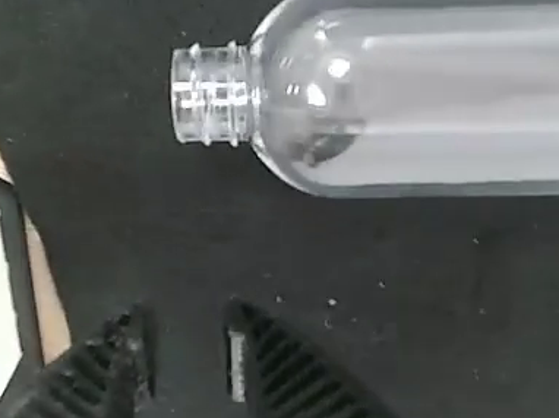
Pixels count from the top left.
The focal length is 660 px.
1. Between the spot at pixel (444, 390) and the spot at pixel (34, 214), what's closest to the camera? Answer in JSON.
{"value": "spot at pixel (34, 214)"}
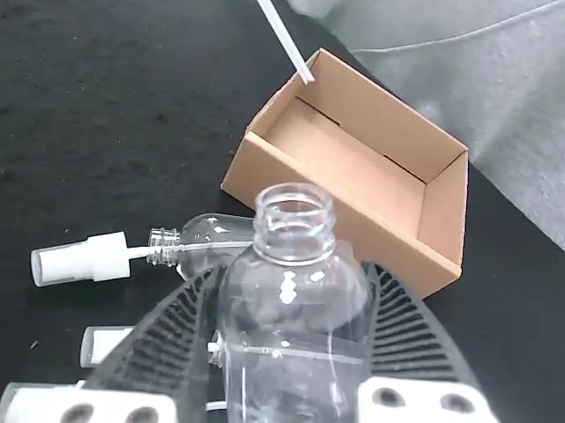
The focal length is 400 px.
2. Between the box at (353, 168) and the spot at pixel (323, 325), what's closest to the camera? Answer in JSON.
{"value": "spot at pixel (323, 325)"}
